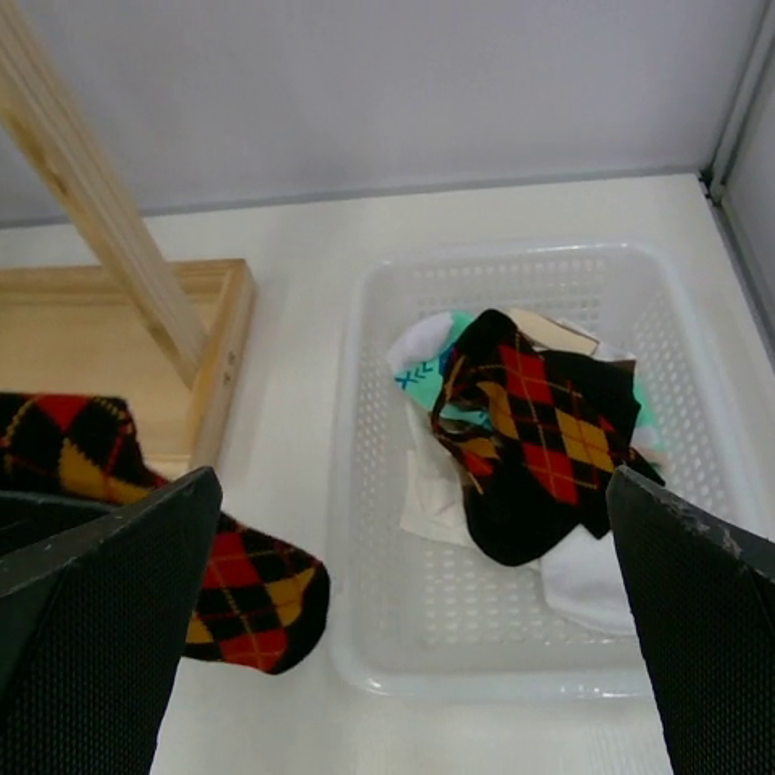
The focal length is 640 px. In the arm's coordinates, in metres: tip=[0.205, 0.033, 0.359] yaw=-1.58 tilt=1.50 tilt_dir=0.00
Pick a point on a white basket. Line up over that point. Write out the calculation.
White basket: at (438, 622)
Spot straight below the gripper: (456, 688)
Offset right in the picture ≈ -0.017 m
Offset up in the picture ≈ 0.063 m
Picture right, in the arm's axes = (cos(yaw), sin(yaw)) = (cos(-1.58), sin(-1.58)) = (-0.009, -1.000)
Picture up, in the arm's axes = (-sin(yaw), cos(yaw)) = (1.000, -0.009)
Move = offset right × picture right + offset up × picture up = -0.017 × (-0.009, -1.000) + 0.063 × (1.000, -0.009) = (0.063, 0.016) m
New position = tip + move = (0.205, 0.033) + (0.063, 0.016) = (0.268, 0.049) m
Length of the move = √(0.063² + 0.016²) = 0.065 m
Lined up before the move (within 0.02 m)? 0.065 ≥ 0.02, so no
